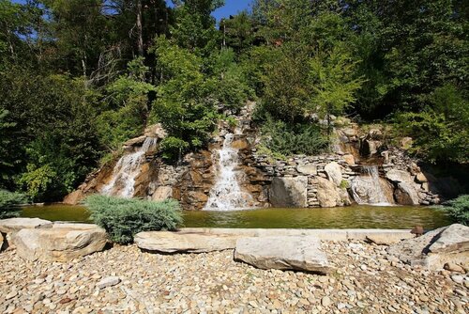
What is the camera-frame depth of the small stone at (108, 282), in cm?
364.1
